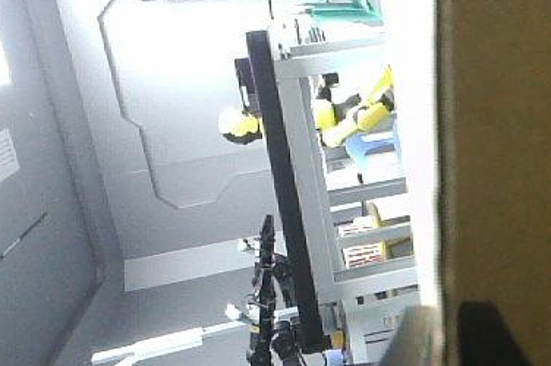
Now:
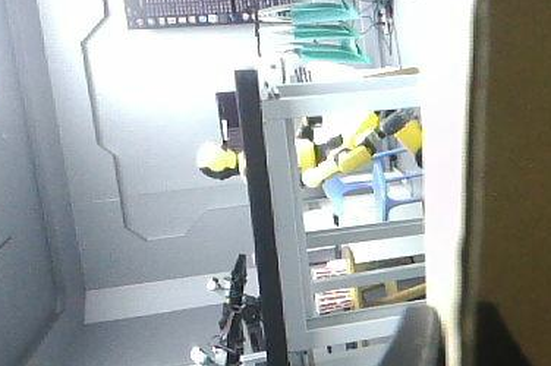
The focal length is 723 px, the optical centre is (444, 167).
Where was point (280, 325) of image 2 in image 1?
[309, 280]
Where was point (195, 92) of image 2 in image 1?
[212, 59]
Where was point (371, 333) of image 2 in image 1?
[400, 282]
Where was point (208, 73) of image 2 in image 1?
[223, 39]
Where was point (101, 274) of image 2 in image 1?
[138, 243]
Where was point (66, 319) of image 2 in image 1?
[107, 288]
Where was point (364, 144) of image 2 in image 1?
[381, 100]
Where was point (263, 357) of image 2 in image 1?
[295, 312]
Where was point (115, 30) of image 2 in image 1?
[129, 2]
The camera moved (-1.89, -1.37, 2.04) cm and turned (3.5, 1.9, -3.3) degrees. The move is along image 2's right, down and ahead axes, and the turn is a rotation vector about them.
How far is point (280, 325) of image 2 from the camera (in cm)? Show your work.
In image 1: (309, 280)
Lens distortion: small
With the camera's turn undone = (309, 280) rotated by (-3.5, -1.9, 3.3) degrees = (275, 318)
Disparity in y = 318 − 325 = -7 px, too small to triangulate
Estimated depth ≈ 183.1 cm
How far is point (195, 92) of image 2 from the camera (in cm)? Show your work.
In image 1: (212, 59)
Lens distortion: small
With the camera's turn undone = (212, 59) rotated by (-3.5, -1.9, 3.3) degrees = (193, 89)
Disparity in y = 89 − 92 = -3 px, too small to triangulate
Estimated depth ≈ 499.8 cm
